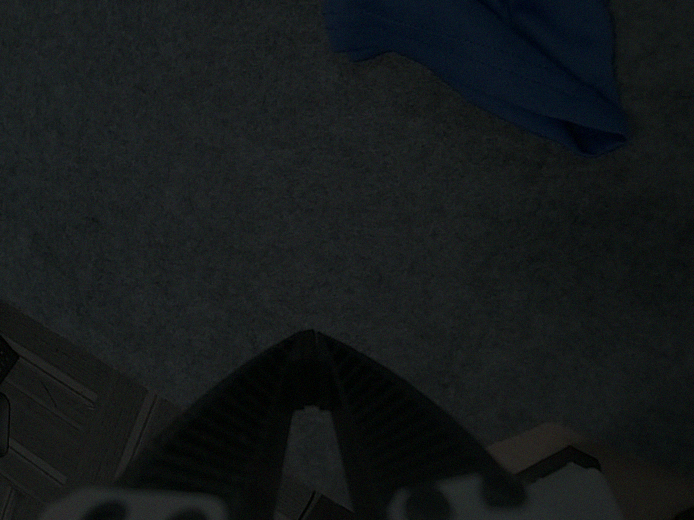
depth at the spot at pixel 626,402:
21.7 cm
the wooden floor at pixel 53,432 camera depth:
116.3 cm
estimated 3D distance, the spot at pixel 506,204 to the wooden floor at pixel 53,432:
128.4 cm
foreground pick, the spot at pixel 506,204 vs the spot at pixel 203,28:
the spot at pixel 506,204
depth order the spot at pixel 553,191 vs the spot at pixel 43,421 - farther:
the spot at pixel 43,421
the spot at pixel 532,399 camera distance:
22.7 cm
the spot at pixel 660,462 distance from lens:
21.4 cm
